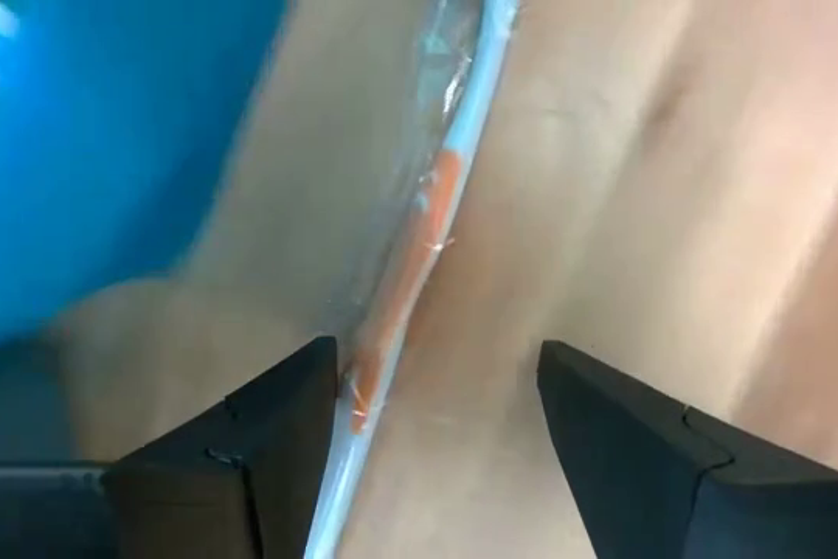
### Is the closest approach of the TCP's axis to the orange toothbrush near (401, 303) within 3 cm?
yes

